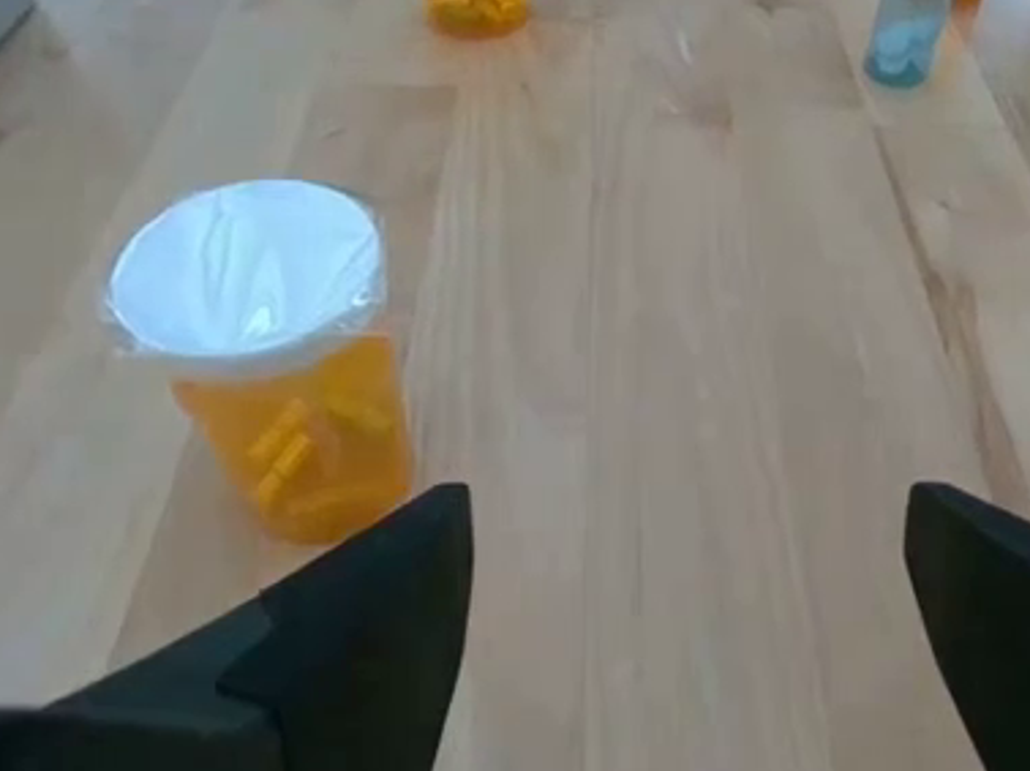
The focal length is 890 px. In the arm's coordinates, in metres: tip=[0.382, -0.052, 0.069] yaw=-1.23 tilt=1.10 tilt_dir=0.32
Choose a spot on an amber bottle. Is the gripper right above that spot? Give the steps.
Amber bottle: pixel (254, 352)
Going straight down, the gripper lands at: (654, 750)
Error right in the picture ≈ -0.067 m
Error up in the picture ≈ 0.036 m
Picture right, in the arm's axes = (cos(yaw), sin(yaw)) = (cos(-1.23), sin(-1.23)) = (0.334, -0.942)
Picture up, in the arm's axes = (-sin(yaw), cos(yaw)) = (0.942, 0.334)
Move = error right × picture right + error up × picture up = -0.067 × (0.334, -0.942) + 0.036 × (0.942, 0.334) = (0.012, 0.075) m
New position = tip + move = (0.382, -0.052) + (0.012, 0.075) = (0.394, 0.023) m
Distance to move = √(0.012² + 0.075²) = 0.076 m
Lined up (within 0.02 m)? 0.076 ≥ 0.02, so no
